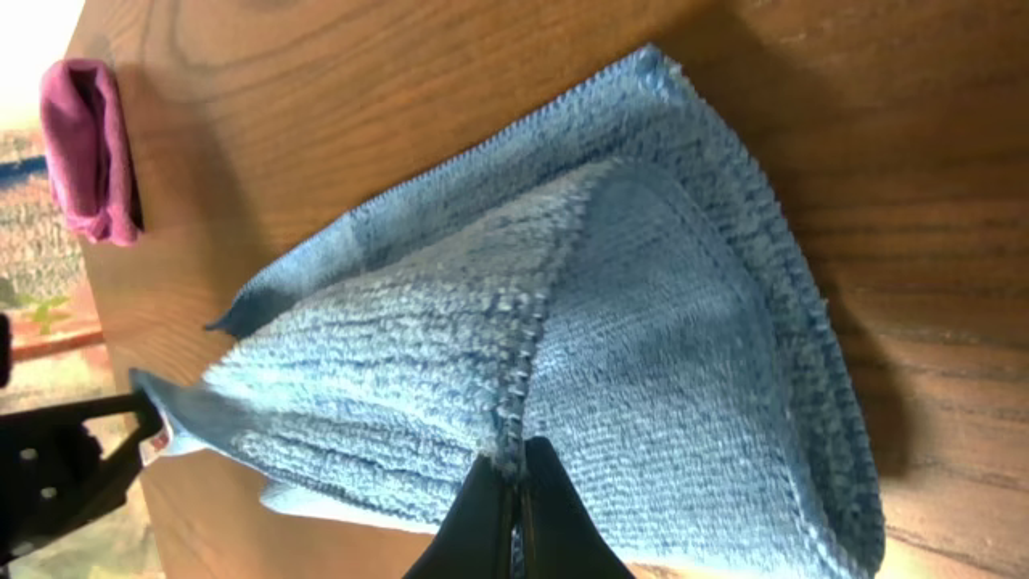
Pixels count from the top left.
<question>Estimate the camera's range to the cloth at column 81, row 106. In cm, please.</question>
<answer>43.0 cm.</answer>
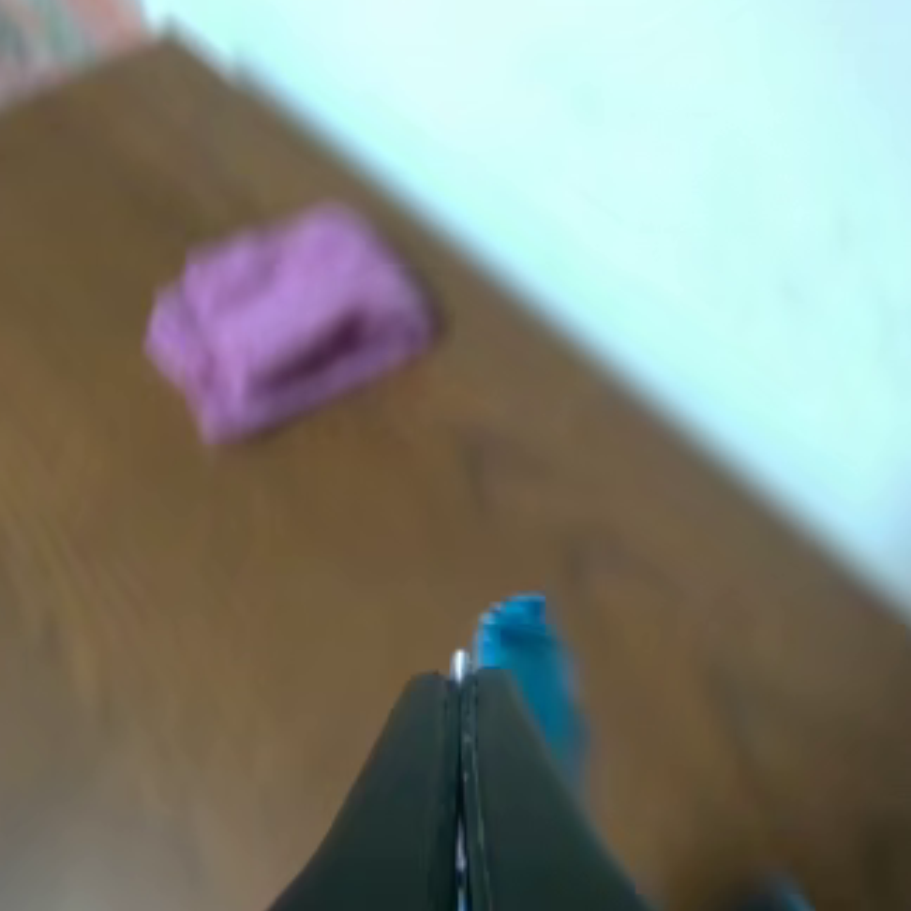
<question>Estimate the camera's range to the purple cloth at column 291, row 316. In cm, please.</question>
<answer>55.6 cm.</answer>
